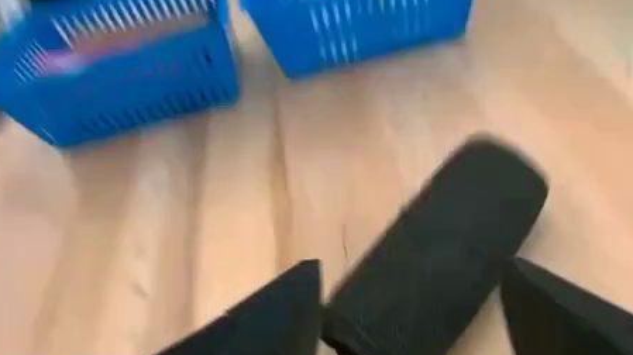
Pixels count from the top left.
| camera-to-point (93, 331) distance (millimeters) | 212 |
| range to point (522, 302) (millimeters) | 89 |
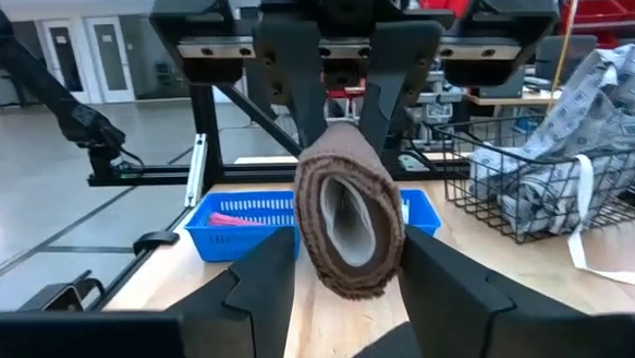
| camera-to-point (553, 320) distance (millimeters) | 46 |
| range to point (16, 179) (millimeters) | 3386 |
